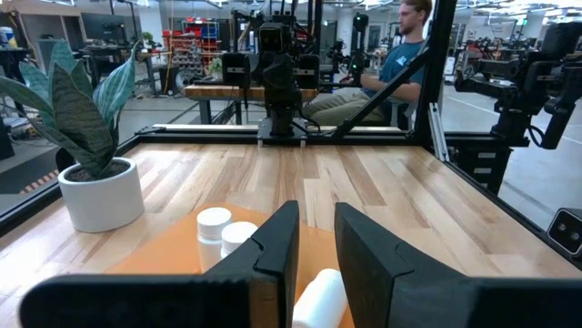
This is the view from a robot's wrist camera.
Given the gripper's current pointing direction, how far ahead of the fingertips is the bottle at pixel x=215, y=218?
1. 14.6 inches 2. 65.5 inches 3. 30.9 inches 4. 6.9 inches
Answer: 4
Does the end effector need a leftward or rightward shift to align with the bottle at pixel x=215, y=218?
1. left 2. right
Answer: 1
